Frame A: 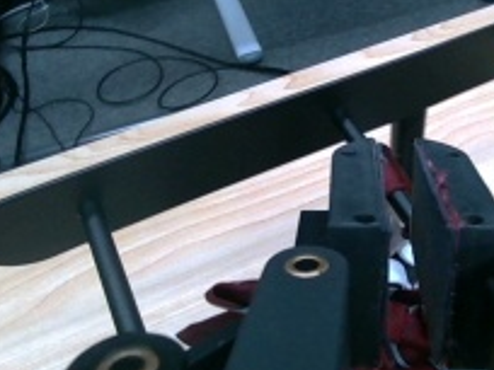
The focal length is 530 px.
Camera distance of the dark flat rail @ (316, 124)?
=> 0.140m.
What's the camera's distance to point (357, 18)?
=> 1.508m.
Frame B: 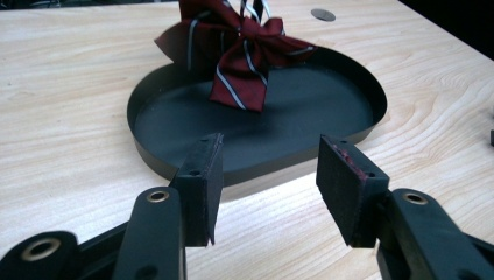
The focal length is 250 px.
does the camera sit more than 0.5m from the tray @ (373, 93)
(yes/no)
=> No.
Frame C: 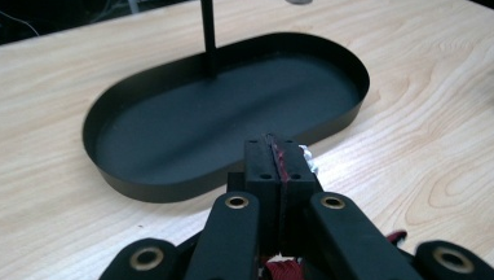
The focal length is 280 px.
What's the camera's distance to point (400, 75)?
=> 0.354m.
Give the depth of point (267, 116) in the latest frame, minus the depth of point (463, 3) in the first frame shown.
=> -1.168m.
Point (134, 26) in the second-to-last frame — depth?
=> 0.368m.
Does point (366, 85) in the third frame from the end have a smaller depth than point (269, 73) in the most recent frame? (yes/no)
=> Yes.
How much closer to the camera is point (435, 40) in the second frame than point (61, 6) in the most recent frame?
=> 0.920m.
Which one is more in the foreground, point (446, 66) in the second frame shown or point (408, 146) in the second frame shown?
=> Point (408, 146) in the second frame shown.
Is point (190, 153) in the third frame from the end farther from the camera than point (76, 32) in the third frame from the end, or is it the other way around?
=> Point (76, 32) in the third frame from the end.
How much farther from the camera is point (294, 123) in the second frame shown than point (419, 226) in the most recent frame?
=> 0.068m.
